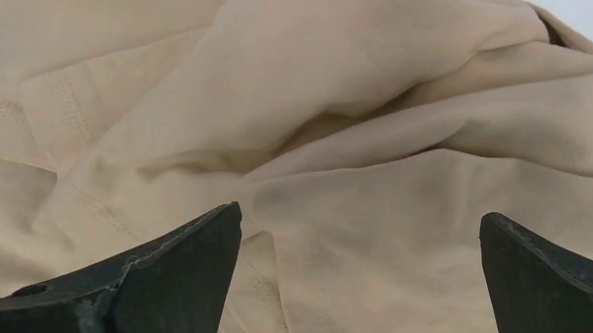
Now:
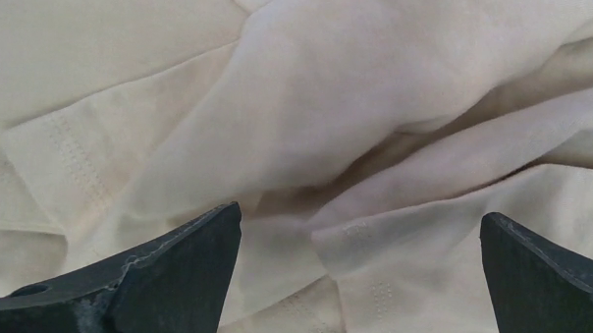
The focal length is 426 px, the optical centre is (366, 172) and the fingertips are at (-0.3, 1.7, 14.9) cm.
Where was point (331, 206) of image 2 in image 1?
[264, 167]
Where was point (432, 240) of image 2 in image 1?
[346, 202]
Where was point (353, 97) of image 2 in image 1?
[292, 81]
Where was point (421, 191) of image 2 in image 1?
[338, 160]
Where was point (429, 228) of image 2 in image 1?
[343, 191]
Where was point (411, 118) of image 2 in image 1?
[336, 101]
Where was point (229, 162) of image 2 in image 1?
[186, 125]
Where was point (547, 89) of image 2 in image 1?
[462, 87]
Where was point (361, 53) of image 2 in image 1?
[304, 44]
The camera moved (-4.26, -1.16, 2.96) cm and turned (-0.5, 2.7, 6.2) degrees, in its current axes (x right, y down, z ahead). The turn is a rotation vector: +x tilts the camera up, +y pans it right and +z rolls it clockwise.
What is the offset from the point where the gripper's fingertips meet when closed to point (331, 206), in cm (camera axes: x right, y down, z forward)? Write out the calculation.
Match in image 1: (264, 167)
Lens distortion: small
Without the rotation = (264, 167) rotated by (0.5, -2.7, -6.2) degrees = (242, 175)
Shift in x = 242 - 331 = -89 px
Pixels from centre = 242 - 366 = -124 px
Depth = (focal length · move right - pixels from centre · move ahead) / shift = (426 · (-4.26) - (-124) · 2.96) / (-89) = (-1814.76 - (-367.04)) / (-89) = -1447.72 / (-89) = 16.3 cm
Right of the camera = (x - centre x) · depth / focal length = (331 - 366) · 16.3 / 426 = -1.3 cm
Down from the camera = (y - centre y) · depth / focal length = (206 - 172) · 16.3 / 426 = 1.3 cm
From the fingertips = (right, down, depth) - fingertips = (-1.3, 1.3, 16.3) - (-0.3, 1.7, 14.9) = (-1.0, -0.4, 1.4) cm
Between the fingers? maybe
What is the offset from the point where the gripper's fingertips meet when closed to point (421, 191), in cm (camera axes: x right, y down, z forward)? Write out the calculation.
Match in image 1: (338, 160)
Lens distortion: small
Without the rotation = (338, 160) rotated by (0.5, -2.7, -6.2) degrees = (316, 160)
Shift in x = 316 - 421 = -105 px
Pixels from centre = 316 - 366 = -50 px
Depth = (focal length · move right - pixels from centre · move ahead) / shift = (426 · (-4.26) - (-50) · 2.96) / (-105) = (-1814.76 - (-148)) / (-105) = -1666.76 / (-105) = 15.9 cm
Right of the camera = (x - centre x) · depth / focal length = (421 - 366) · 15.9 / 426 = 2.1 cm
Down from the camera = (y - centre y) · depth / focal length = (191 - 172) · 15.9 / 426 = 0.7 cm
From the fingertips = (right, down, depth) - fingertips = (2.1, 0.7, 15.9) - (-0.3, 1.7, 14.9) = (2.4, -1.0, 1.0) cm
Between the fingers? maybe
